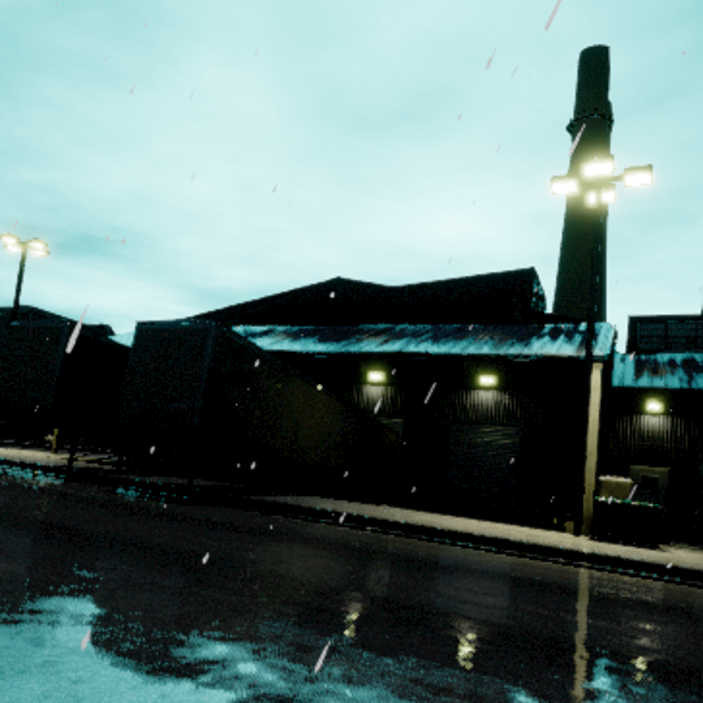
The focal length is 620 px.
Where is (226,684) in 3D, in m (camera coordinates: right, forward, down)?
(-0.75, 3.48, 2.00)

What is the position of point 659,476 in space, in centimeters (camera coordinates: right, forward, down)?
(1372, 3039, 587)

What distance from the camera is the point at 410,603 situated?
6624 mm

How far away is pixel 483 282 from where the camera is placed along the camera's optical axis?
96.5ft

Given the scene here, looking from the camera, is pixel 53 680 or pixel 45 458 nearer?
pixel 53 680

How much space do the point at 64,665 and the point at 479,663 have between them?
307 centimetres

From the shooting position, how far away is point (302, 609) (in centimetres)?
563

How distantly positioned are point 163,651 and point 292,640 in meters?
1.11

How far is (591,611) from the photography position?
25.4 feet

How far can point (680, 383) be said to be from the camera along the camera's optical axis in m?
26.0

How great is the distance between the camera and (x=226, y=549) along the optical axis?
850 centimetres

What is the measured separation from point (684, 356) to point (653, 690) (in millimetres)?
28847

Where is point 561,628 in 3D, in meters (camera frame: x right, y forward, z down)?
(2.07, 6.49, 2.84)

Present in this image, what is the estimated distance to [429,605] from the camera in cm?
667

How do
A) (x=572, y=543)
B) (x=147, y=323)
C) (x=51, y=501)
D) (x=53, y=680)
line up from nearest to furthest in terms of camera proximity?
(x=53, y=680), (x=51, y=501), (x=572, y=543), (x=147, y=323)

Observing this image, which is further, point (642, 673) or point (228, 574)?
point (228, 574)

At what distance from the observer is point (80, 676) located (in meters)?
3.22

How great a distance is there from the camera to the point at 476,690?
4129 millimetres

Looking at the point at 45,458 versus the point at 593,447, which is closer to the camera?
the point at 593,447

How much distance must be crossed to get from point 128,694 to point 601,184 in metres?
18.5

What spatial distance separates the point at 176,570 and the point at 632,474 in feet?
93.8

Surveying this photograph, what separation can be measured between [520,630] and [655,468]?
2735 centimetres

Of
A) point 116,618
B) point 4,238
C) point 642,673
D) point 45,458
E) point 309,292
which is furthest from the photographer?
point 309,292
